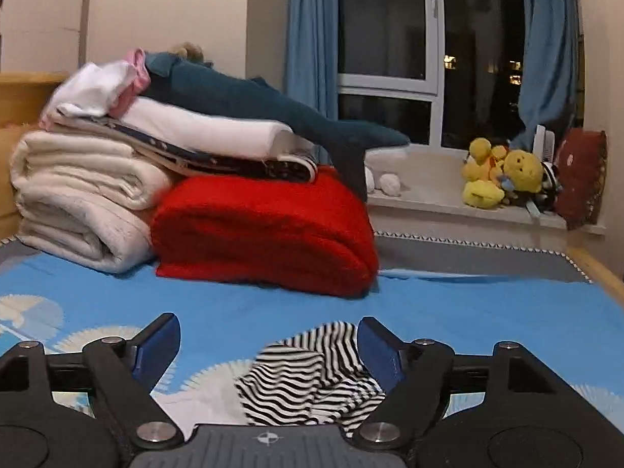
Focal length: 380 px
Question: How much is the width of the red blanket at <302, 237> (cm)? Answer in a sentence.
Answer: Width-wise, the red blanket at <302, 237> comes in at 24.9 centimetres.

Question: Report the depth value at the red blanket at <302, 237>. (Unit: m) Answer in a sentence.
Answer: Seen from the camera, the red blanket at <302, 237> lies at a depth of 0.847 metres.

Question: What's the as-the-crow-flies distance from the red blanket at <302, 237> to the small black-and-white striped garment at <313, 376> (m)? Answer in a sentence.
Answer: Measured point to point, the red blanket at <302, 237> and the small black-and-white striped garment at <313, 376> are 0.348 metres apart.

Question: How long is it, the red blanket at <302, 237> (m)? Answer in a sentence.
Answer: The length of the red blanket at <302, 237> is about 0.540 metres.

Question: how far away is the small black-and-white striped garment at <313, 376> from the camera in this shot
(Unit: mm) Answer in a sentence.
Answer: Measured from the camera, the small black-and-white striped garment at <313, 376> is 579 millimetres away.

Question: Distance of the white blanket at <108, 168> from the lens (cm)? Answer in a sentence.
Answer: The white blanket at <108, 168> is at a depth of 99.5 centimetres.

